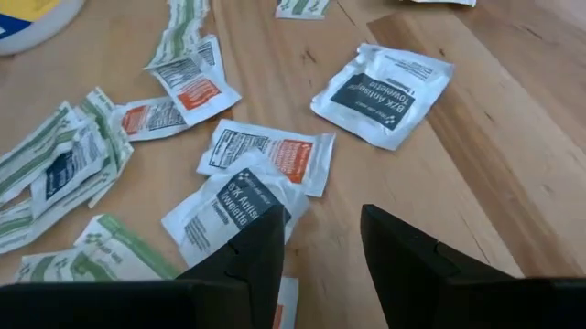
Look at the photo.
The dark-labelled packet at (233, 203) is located 0.046 metres from the end effector's fingertips.
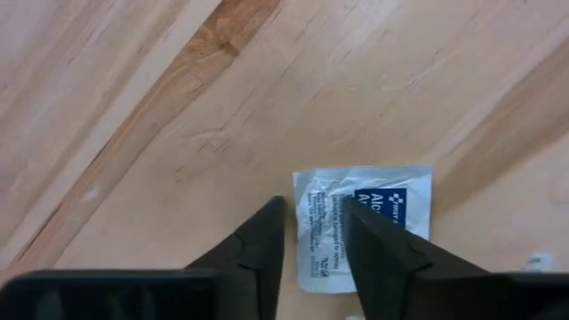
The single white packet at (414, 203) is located 0.037 metres from the end effector's fingertips.
